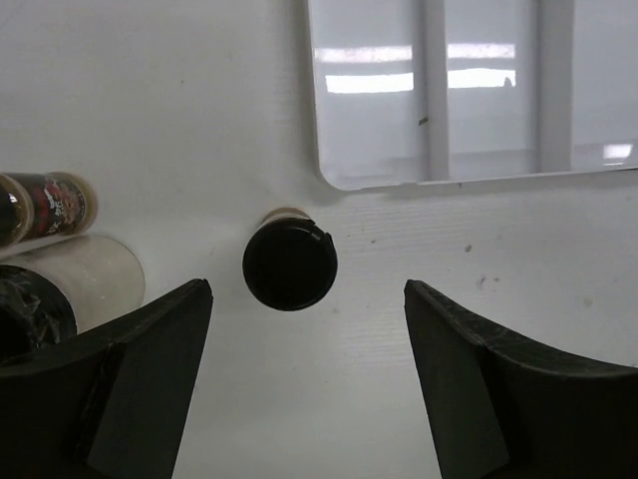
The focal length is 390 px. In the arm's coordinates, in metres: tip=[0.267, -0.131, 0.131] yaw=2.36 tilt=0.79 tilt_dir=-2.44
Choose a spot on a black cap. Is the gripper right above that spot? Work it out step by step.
Black cap: pixel (291, 254)
Spot straight below the gripper: (304, 278)
Error right in the image ~ -0.006 m
Error up in the image ~ 0.010 m
Image right, in the arm's axes = (cos(yaw), sin(yaw)) = (cos(2.36), sin(2.36)) = (-0.710, 0.704)
Image up, in the arm's axes = (-sin(yaw), cos(yaw)) = (-0.704, -0.710)
Move = error right * image right + error up * image up = -0.006 * (-0.710, 0.704) + 0.010 * (-0.704, -0.710) = (-0.003, -0.011) m
Target = tip + move = (0.267, -0.131) + (-0.003, -0.011) = (0.264, -0.142) m
Length of the move = sqrt((-0.003)**2 + (-0.011)**2) = 0.011 m
Lined up (within 0.02 m)? 0.011 < 0.02, so yes
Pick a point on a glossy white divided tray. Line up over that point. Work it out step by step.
Glossy white divided tray: pixel (437, 90)
Spot straight below the gripper: (304, 278)
Error right in the image ~ 0.094 m
Error up in the image ~ 0.106 m
Image right, in the arm's axes = (cos(yaw), sin(yaw)) = (cos(2.36), sin(2.36)) = (-0.710, 0.704)
Image up, in the arm's axes = (-sin(yaw), cos(yaw)) = (-0.704, -0.710)
Move = error right * image right + error up * image up = 0.094 * (-0.710, 0.704) + 0.106 * (-0.704, -0.710) = (-0.141, -0.009) m
Target = tip + move = (0.267, -0.131) + (-0.141, -0.009) = (0.126, -0.140) m
Length of the move = sqrt((-0.141)**2 + (-0.009)**2) = 0.141 m
Already lined up (within 0.02 m)? 0.141 >= 0.02, so no
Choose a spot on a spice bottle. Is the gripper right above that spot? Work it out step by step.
Spice bottle: pixel (52, 204)
Spot straight below the gripper: (304, 278)
Error right in the image ~ -0.133 m
Error up in the image ~ 0.033 m
Image right, in the arm's axes = (cos(yaw), sin(yaw)) = (cos(2.36), sin(2.36)) = (-0.710, 0.704)
Image up, in the arm's axes = (-sin(yaw), cos(yaw)) = (-0.704, -0.710)
Move = error right * image right + error up * image up = -0.133 * (-0.710, 0.704) + 0.033 * (-0.704, -0.710) = (0.071, -0.117) m
Target = tip + move = (0.267, -0.131) + (0.071, -0.117) = (0.338, -0.248) m
Length of the move = sqrt(0.071**2 + (-0.117)**2) = 0.137 m
Lined up (within 0.02 m)? 0.137 >= 0.02, so no
